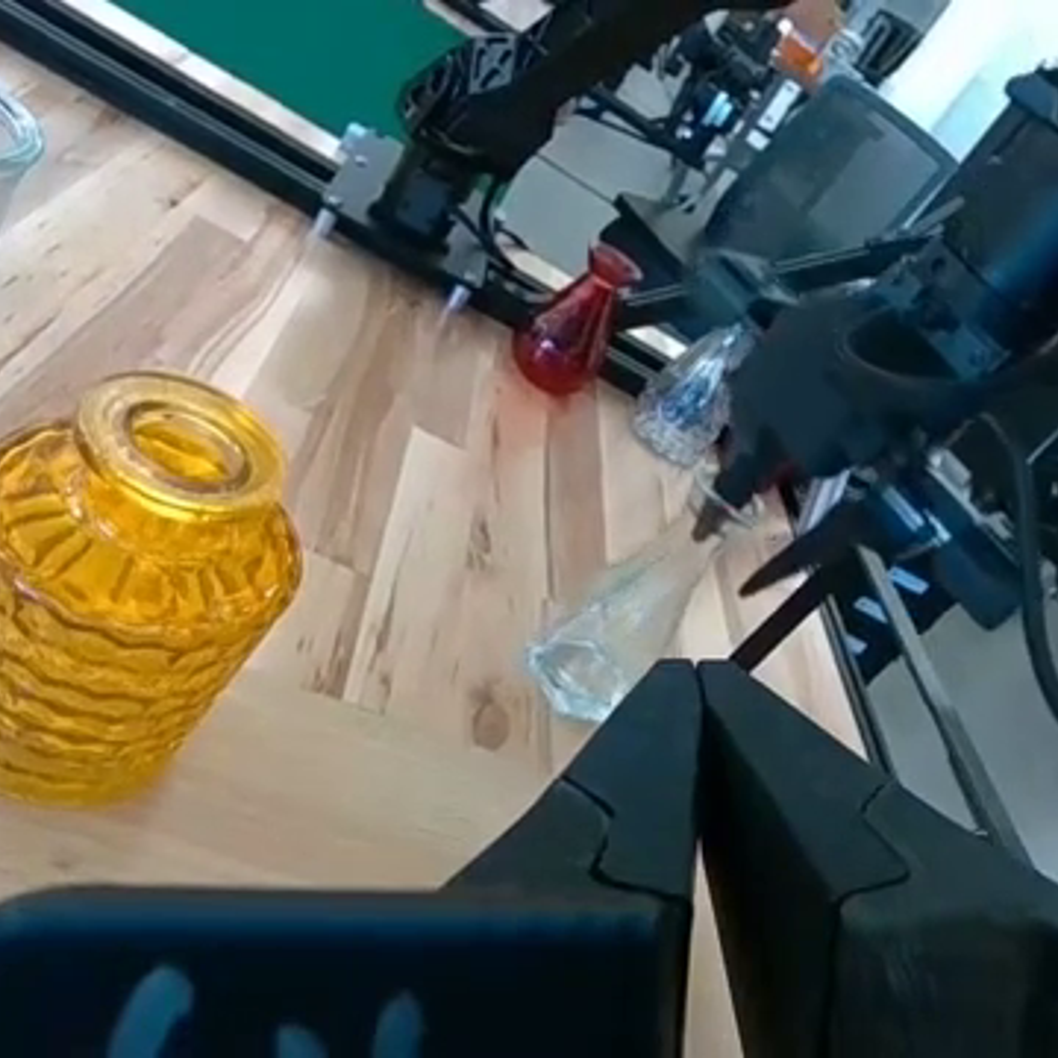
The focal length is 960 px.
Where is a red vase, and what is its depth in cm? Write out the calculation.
Pixel: (562, 348)
Edges: (532, 382), (636, 266)
Apparent span = sqrt((636 - 532)^2 + (382 - 266)^2) = 156 px
Real span: about 10.9 cm
Distance = focal length * real span / apparent span = 960 * 10.9 / 156 = 67.1 cm
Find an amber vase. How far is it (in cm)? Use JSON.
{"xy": [124, 586], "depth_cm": 20.0}
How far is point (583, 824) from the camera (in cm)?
6.6
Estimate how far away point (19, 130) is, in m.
0.183
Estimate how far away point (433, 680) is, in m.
0.412
